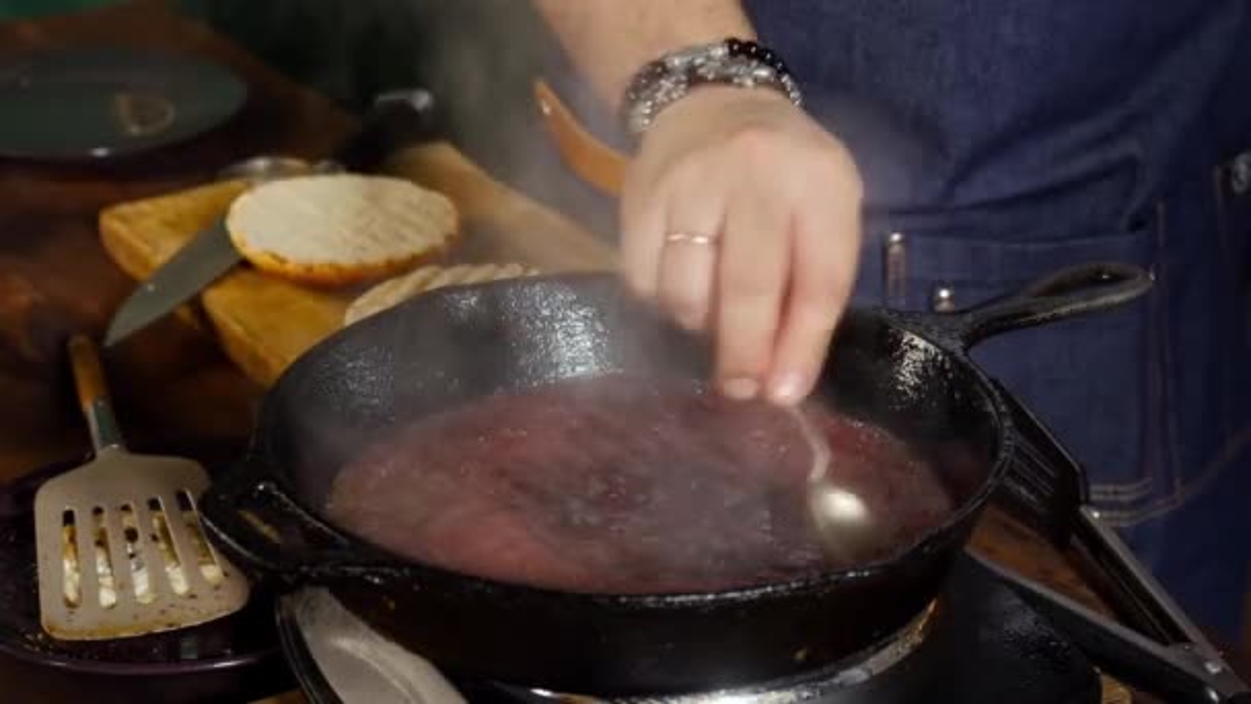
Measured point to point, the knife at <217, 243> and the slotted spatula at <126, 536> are thirty-one centimetres apart.
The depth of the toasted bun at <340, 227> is one hundred nineteen centimetres.
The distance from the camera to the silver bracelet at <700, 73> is one hundred one centimetres.
